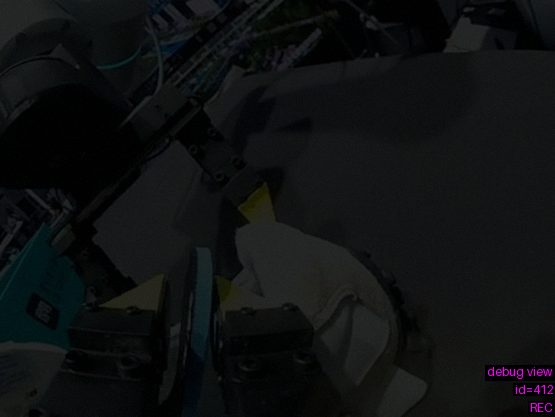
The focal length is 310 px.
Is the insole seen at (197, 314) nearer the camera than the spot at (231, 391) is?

nope

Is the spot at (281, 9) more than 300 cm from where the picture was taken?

nope

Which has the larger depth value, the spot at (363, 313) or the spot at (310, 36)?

The spot at (310, 36) lies farther out.

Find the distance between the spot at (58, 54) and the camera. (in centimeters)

The camera is 12.5 cm from the spot at (58, 54).

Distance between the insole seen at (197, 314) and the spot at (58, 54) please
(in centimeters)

I get 15.9 cm.

